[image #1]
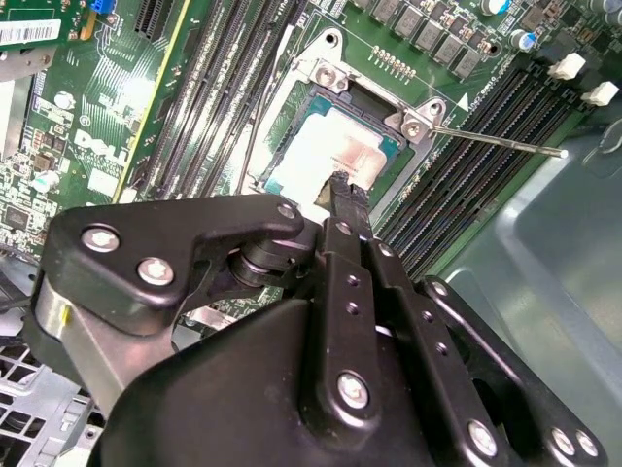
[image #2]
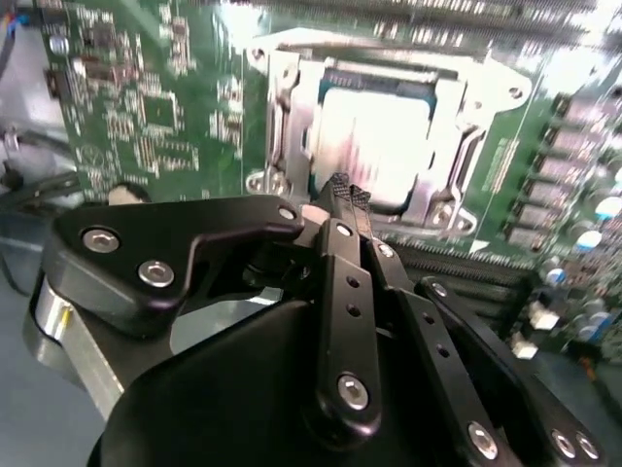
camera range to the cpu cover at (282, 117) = 151 millimetres
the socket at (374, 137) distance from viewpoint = 146 millimetres
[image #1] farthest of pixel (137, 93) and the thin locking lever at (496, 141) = pixel (137, 93)
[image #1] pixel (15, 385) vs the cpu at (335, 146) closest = the cpu at (335, 146)
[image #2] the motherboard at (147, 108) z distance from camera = 168 millimetres
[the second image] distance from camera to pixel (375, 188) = 157 millimetres
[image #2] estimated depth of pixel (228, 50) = 147 millimetres
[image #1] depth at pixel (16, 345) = 246 millimetres
